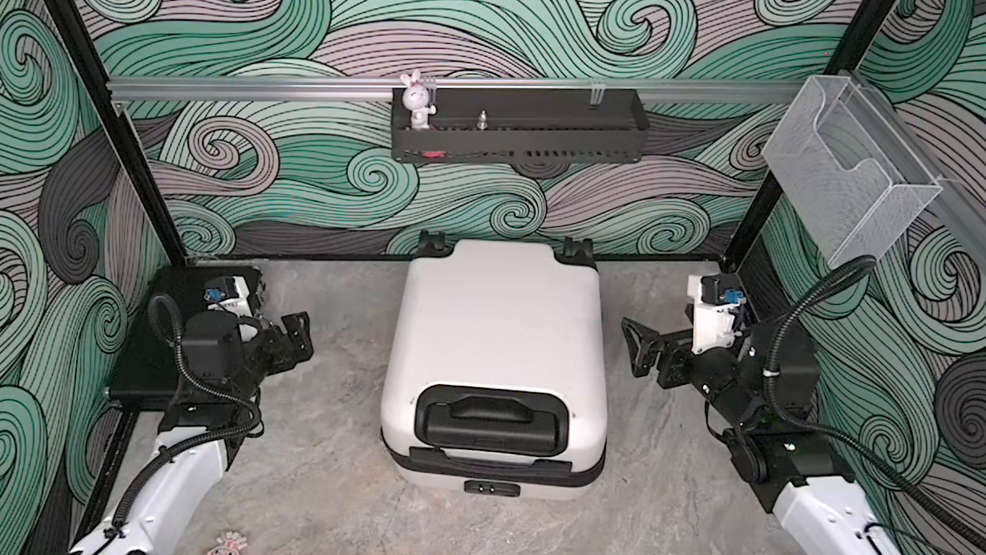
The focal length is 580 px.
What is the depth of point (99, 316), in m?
0.986
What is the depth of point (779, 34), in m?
0.919
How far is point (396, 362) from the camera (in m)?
0.840
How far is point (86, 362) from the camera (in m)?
0.956
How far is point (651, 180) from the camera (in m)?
1.126
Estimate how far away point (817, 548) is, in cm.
50.6
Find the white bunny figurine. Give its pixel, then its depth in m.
(415, 96), 0.894 m
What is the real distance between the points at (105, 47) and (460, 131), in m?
0.586
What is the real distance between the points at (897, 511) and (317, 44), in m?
1.127
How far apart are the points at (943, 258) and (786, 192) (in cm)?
23.5
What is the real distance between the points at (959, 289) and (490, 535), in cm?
70.5
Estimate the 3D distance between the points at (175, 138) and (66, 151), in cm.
19.8
